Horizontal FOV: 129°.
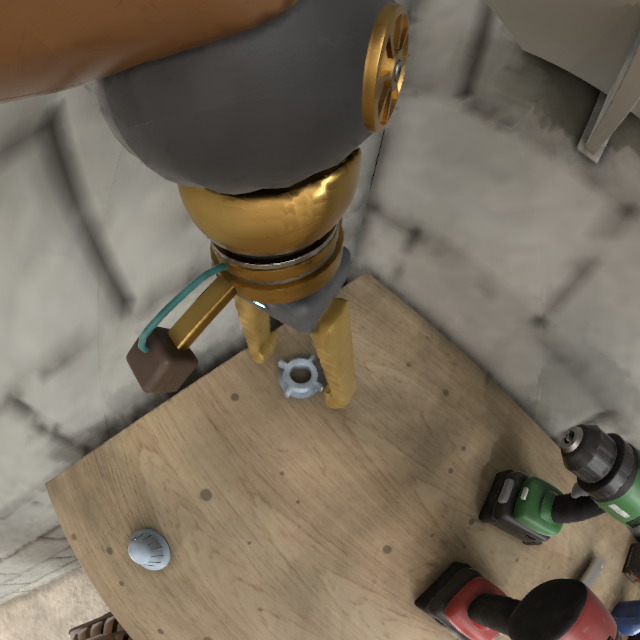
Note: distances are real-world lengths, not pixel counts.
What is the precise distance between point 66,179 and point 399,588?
51.2 cm

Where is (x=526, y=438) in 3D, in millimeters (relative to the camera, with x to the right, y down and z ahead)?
(331, 190, 344)

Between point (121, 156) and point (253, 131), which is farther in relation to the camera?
point (121, 156)

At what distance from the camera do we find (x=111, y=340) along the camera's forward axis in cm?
25.4

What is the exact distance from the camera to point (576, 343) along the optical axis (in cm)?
26.4

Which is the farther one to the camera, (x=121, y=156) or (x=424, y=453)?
(x=424, y=453)

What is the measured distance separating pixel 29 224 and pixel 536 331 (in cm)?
55.0

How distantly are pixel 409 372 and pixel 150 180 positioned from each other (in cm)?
39.5

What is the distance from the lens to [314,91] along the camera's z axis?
43 mm

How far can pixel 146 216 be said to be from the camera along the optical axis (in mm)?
204

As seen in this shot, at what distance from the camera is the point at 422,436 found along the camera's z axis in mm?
342

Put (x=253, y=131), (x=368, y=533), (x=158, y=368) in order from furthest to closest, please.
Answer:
(x=368, y=533)
(x=158, y=368)
(x=253, y=131)

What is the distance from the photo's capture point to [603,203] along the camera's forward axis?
0.563 ft

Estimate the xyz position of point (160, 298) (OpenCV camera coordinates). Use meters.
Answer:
(-0.175, -0.024, 0.278)

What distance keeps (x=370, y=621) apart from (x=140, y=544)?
27.1 centimetres

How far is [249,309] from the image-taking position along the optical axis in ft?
0.733

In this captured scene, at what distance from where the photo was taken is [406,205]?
1.257 feet

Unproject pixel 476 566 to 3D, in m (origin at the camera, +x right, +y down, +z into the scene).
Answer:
(0.203, 0.320, 0.229)

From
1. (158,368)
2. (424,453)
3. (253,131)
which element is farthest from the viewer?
(424,453)

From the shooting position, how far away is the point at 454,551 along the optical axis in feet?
0.805

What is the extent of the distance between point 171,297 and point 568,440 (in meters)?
0.412

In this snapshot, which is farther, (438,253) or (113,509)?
(438,253)

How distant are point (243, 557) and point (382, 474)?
0.194 m
